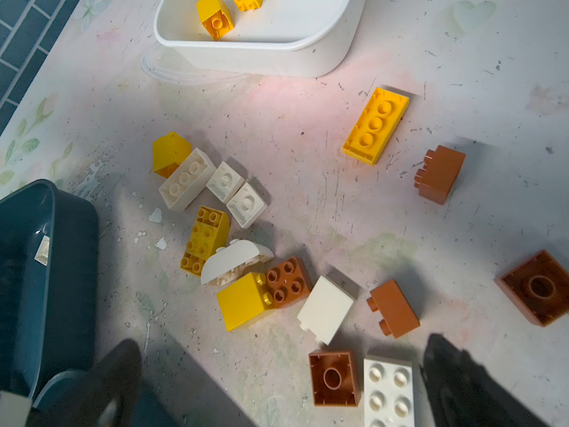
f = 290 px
Pushing it toward the image centre, which direction does the heart at (472, 15) go: left or right?
A. right B. left
=> B.
If the yellow lego at (371, 132) were nudged slightly to the right in the image, would the gap between it and the heart at (472, 15) in the photo shrink?
A. yes B. no
=> A.
For someone standing behind the camera and looking the same way, is the yellow lego at (371, 132) to their left or right?
A. right B. left
=> A.
With pixel rows counted downward from the top edge, which has the larger row number, the yellow lego at (371, 132) or the heart at (472, 15)?
A. the heart B. the yellow lego
=> B.
